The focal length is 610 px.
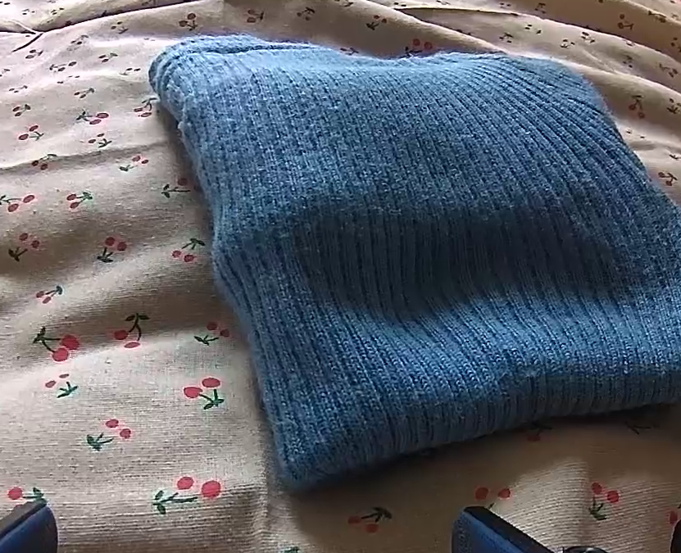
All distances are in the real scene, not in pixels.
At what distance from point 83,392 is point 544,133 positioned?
7.68 inches

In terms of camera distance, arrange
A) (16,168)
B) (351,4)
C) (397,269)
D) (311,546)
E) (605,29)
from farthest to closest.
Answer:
1. (605,29)
2. (351,4)
3. (16,168)
4. (397,269)
5. (311,546)

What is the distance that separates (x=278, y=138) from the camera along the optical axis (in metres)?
0.203

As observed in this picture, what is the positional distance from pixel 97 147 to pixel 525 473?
241 millimetres

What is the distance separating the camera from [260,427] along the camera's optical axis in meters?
0.181

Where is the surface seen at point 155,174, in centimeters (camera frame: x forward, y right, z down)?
(26.6, -8.2, -4.8)

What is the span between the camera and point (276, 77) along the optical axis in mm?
227

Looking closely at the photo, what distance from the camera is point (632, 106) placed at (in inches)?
14.79

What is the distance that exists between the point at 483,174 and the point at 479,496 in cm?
11.1

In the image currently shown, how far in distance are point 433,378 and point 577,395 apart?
48 mm

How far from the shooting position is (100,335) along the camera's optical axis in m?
0.217

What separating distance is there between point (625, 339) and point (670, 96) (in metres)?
0.285

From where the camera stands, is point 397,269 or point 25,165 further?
point 25,165

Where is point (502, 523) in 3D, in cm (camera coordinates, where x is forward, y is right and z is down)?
(13.1, 4.0, 5.6)

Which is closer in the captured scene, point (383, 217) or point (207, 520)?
point (207, 520)

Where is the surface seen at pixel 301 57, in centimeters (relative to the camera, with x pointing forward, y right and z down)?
(28.2, -1.6, -10.6)

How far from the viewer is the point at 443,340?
0.594ft

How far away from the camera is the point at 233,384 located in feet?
0.642

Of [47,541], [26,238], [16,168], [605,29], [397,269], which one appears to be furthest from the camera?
[605,29]

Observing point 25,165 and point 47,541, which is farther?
point 25,165

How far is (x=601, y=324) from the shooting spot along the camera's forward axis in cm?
18.9

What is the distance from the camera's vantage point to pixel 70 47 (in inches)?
14.66
